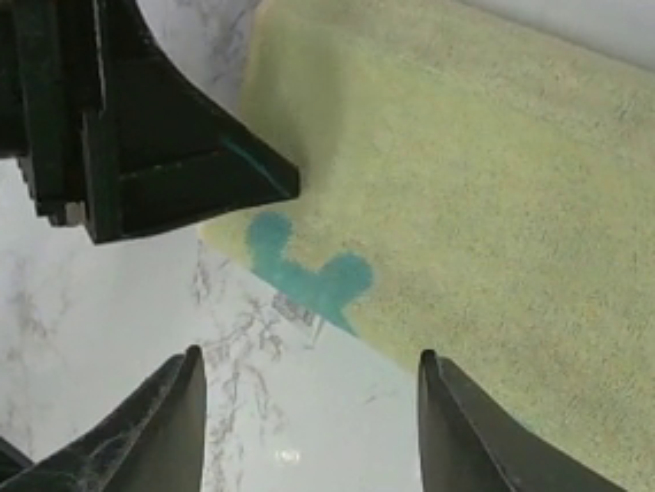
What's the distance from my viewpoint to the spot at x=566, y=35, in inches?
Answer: 12.5 in
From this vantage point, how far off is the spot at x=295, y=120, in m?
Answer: 0.366 m
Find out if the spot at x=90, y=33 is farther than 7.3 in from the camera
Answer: Yes
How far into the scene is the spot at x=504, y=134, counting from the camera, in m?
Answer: 0.310 m
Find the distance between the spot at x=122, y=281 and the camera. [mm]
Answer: 458 mm
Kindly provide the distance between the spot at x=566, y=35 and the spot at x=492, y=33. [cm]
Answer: 2.6 cm
